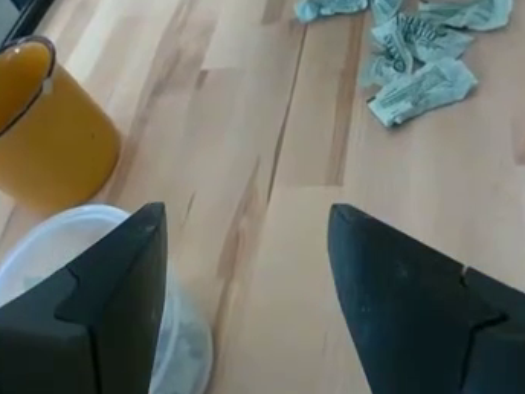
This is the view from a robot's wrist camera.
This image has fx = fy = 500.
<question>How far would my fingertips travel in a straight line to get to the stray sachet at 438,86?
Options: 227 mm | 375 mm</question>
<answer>227 mm</answer>
